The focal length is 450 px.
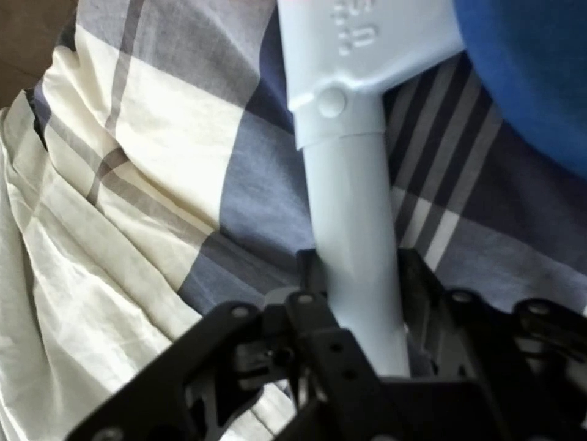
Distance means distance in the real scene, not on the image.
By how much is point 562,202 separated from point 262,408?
0.479ft

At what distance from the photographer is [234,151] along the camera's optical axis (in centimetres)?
20.6

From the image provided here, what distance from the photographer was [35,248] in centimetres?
24.8

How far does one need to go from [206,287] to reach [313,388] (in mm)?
125

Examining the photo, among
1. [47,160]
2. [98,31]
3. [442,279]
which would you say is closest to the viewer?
[442,279]

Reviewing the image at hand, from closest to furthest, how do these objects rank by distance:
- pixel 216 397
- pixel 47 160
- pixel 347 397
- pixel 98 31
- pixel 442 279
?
pixel 347 397 < pixel 216 397 < pixel 442 279 < pixel 98 31 < pixel 47 160

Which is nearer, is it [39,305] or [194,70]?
[194,70]

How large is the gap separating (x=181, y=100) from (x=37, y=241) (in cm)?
11.9

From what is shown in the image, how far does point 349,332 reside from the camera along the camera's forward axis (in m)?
0.103

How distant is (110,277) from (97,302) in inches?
0.55

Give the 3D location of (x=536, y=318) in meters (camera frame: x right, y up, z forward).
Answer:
(0.063, -0.025, 0.118)

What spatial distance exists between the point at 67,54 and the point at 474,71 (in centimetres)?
22.2

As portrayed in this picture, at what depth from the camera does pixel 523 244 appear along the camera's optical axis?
179 millimetres

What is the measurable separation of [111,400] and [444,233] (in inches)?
5.66

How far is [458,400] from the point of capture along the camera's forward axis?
9.1 cm

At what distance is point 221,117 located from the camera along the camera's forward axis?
20.6 centimetres

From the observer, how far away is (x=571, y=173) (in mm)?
166

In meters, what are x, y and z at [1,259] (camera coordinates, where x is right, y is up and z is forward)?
(-0.178, -0.024, 0.267)

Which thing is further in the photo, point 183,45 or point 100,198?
point 100,198

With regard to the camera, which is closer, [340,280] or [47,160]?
[340,280]

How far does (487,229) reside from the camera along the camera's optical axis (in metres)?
0.183

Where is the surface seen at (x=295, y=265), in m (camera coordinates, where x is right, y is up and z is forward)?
(0.001, -0.021, 0.206)

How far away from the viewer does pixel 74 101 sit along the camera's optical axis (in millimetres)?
254
